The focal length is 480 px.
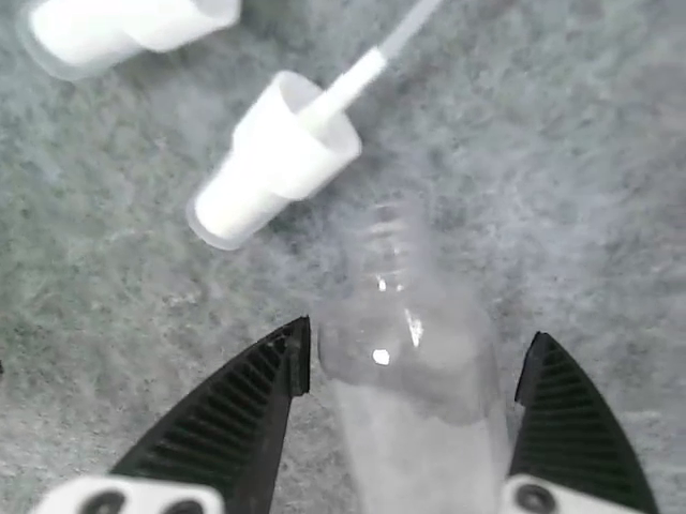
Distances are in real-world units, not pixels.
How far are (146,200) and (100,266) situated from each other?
0.097 feet

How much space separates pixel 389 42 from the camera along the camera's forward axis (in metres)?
0.109

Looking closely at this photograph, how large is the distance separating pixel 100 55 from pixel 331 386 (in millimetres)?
108

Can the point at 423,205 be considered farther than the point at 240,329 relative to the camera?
No

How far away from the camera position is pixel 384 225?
0.128 meters

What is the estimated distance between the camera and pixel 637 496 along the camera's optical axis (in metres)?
0.075

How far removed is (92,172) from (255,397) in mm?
82

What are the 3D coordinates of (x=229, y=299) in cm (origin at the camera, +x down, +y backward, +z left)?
(1.2, -14.6, 3.7)

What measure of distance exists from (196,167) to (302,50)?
42 mm

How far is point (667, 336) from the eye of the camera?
13.0cm

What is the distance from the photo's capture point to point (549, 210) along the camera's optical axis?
0.120 meters

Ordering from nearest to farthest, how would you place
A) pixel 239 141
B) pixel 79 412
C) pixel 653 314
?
pixel 239 141
pixel 653 314
pixel 79 412

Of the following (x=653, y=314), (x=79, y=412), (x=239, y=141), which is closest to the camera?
(x=239, y=141)

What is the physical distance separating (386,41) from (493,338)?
0.272 ft

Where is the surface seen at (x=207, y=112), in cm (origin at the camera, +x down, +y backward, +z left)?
(-3.6, -12.2, 3.7)

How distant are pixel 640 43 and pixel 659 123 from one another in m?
0.018

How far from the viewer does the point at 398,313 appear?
0.127 meters

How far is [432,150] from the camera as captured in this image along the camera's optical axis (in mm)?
118

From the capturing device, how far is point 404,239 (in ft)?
0.424

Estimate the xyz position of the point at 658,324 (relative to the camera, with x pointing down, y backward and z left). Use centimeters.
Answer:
(1.8, -12.9, -8.1)

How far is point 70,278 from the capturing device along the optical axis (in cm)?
15.2

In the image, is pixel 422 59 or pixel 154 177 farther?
pixel 154 177
